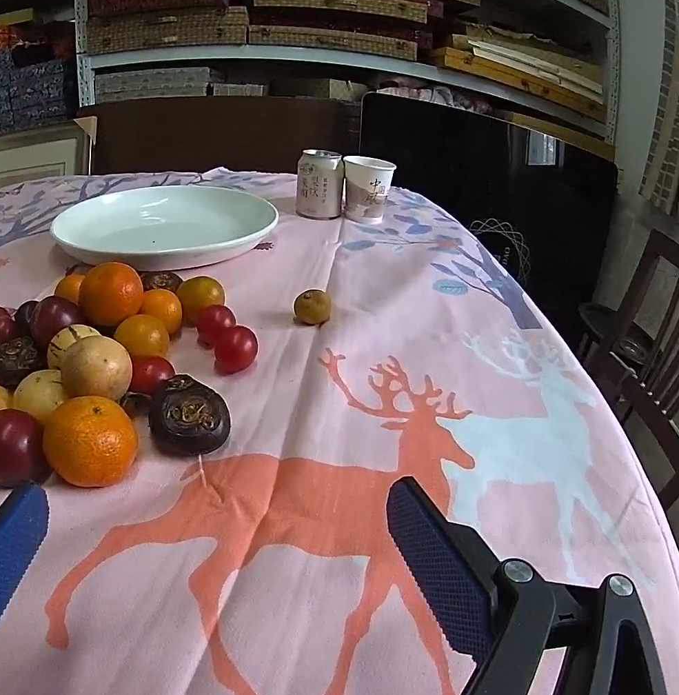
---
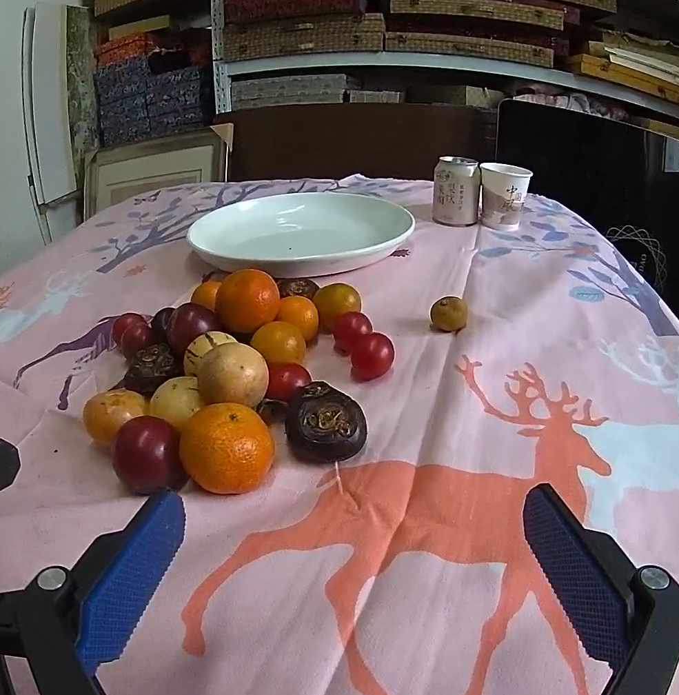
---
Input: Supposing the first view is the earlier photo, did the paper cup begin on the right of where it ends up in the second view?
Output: no
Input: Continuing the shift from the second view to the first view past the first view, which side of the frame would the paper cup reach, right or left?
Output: left
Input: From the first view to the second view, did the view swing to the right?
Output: no
